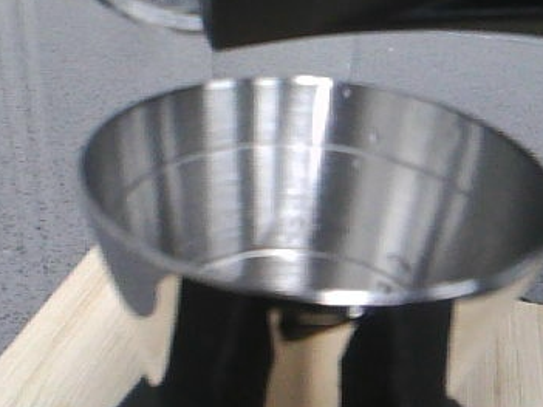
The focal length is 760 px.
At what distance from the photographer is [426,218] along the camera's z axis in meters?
0.117

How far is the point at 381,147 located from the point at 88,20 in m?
0.638

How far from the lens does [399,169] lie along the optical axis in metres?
0.118

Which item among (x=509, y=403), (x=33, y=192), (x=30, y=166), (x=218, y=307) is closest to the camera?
(x=218, y=307)

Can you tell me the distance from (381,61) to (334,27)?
1.878 feet

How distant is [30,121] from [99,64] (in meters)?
0.121

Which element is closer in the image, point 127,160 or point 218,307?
point 218,307

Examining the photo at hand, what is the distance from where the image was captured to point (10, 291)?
1.127 feet

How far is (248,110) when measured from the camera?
0.117 metres

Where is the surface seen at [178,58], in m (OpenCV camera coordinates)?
(-0.077, -0.121, 0.632)

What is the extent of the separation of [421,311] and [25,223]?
35.9 centimetres

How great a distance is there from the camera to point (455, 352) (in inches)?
2.77

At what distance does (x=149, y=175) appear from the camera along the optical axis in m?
0.106

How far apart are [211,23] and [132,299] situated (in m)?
0.036

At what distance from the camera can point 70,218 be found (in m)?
0.400

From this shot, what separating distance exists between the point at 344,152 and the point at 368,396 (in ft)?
0.193

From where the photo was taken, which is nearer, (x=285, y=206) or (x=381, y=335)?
(x=381, y=335)

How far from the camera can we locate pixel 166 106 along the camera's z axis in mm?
108

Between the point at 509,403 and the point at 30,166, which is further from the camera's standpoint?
the point at 30,166

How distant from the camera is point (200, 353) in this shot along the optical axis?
0.068 m

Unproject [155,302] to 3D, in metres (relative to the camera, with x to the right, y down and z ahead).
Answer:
(-0.010, 0.009, 0.068)

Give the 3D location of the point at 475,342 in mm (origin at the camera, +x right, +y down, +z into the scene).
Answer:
(19, 13, 72)

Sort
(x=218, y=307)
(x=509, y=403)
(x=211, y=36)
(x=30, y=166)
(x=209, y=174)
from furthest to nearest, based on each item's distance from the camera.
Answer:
1. (x=30, y=166)
2. (x=509, y=403)
3. (x=209, y=174)
4. (x=211, y=36)
5. (x=218, y=307)
